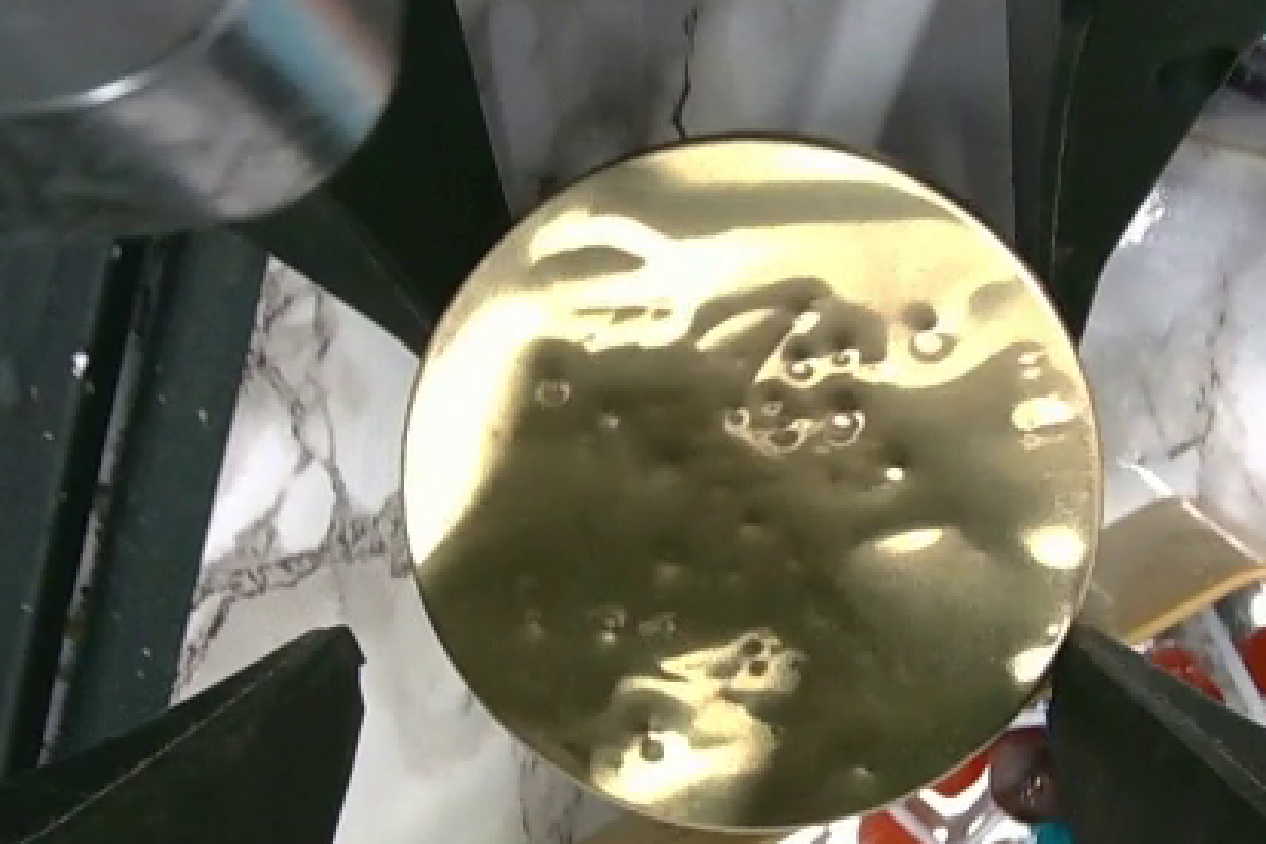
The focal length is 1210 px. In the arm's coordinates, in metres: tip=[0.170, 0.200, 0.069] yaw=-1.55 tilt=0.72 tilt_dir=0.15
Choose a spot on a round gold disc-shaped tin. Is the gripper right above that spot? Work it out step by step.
Round gold disc-shaped tin: pixel (753, 469)
Spot straight below the gripper: (696, 657)
Error right in the image ≈ 0.009 m
Error up in the image ≈ 0.025 m
Image right, in the arm's axes = (cos(yaw), sin(yaw)) = (cos(-1.55), sin(-1.55)) = (0.021, -1.000)
Image up, in the arm's axes = (-sin(yaw), cos(yaw)) = (1.000, 0.021)
Move = error right × image right + error up × image up = 0.009 × (0.021, -1.000) + 0.025 × (1.000, 0.021) = (0.025, -0.008) m
New position = tip + move = (0.170, 0.200) + (0.025, -0.008) = (0.195, 0.192) m
Length of the move = √(0.025² + (-0.008)²) = 0.026 m
Lined up (within 0.02 m)? 0.026 ≥ 0.02, so no
